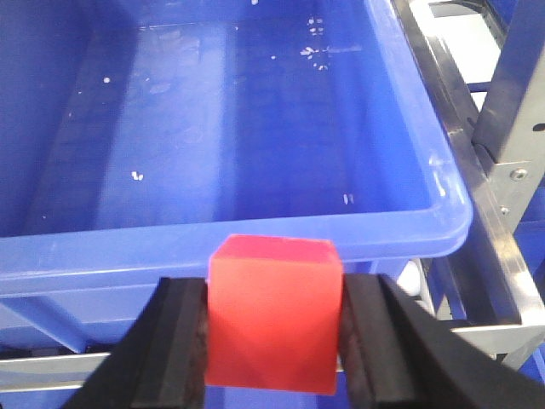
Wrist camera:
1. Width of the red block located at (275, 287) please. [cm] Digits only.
3.2
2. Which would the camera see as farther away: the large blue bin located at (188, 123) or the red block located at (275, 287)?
large blue bin
